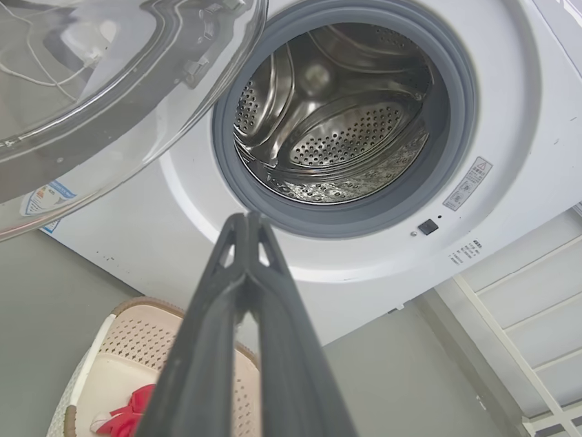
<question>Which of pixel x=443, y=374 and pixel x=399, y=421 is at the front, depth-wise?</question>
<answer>Pixel x=399, y=421</answer>
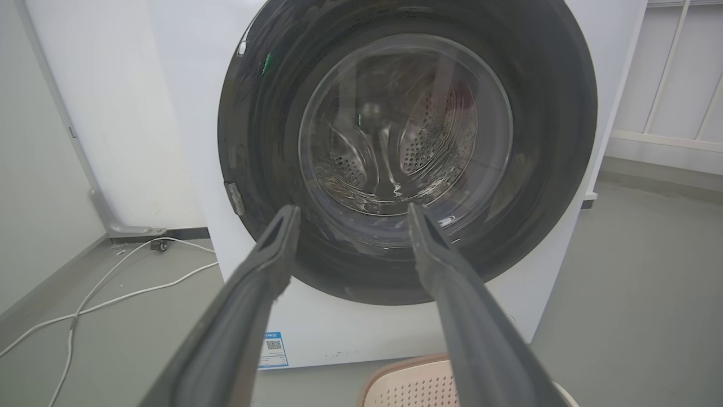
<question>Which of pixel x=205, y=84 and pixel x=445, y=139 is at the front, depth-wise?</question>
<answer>Pixel x=205, y=84</answer>
